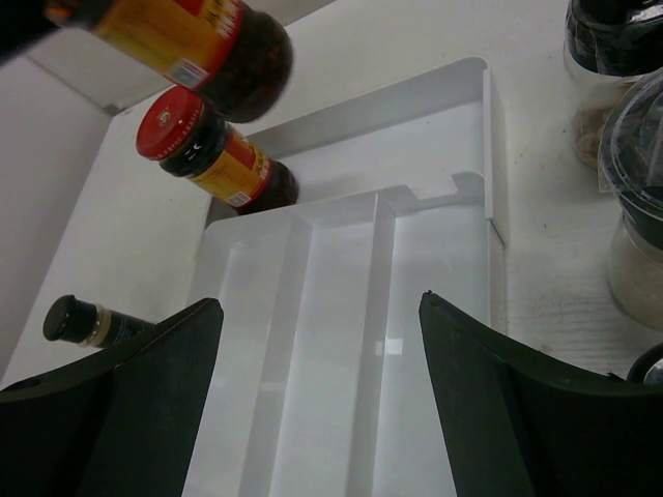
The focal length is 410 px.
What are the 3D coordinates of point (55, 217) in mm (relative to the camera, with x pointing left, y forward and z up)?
(512, 743, 63)

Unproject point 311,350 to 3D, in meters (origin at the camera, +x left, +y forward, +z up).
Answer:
(0.017, 0.314, -0.076)

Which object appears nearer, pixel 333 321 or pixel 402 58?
pixel 333 321

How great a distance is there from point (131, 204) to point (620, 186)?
1.980 ft

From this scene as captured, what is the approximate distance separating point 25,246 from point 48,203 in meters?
0.089

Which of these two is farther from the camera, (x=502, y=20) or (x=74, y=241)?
(x=74, y=241)

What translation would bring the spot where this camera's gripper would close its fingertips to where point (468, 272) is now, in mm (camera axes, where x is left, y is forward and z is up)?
(-95, 120, 6)

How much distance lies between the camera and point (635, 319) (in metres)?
0.212

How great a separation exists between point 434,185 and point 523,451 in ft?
0.861

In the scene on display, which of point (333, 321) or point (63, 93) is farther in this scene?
point (63, 93)

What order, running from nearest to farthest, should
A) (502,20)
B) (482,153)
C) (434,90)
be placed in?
(482,153) → (434,90) → (502,20)

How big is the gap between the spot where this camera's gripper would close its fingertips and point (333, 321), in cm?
16.8

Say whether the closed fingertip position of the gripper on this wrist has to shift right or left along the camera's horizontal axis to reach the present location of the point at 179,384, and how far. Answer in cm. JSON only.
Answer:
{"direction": "left", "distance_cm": 3.7}

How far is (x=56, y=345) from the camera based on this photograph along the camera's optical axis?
547 mm

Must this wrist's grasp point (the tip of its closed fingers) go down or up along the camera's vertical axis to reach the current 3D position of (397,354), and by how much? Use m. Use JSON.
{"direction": "down", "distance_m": 0.050}

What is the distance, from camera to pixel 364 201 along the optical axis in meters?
0.311

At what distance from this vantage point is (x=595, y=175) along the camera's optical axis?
0.835ft

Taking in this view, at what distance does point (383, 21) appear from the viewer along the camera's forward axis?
0.433 metres

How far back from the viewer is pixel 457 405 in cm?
10.7

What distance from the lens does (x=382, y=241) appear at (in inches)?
11.70

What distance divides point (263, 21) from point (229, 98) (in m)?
0.046

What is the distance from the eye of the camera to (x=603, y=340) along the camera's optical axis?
21.9 centimetres

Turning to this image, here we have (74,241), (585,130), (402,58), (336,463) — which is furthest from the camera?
(74,241)

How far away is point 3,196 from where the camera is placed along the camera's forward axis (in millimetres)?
679

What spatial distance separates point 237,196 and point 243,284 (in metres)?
0.084

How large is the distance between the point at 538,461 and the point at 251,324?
1.032 ft

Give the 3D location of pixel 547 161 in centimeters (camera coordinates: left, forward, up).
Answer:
(-14.6, 27.5, 6.2)
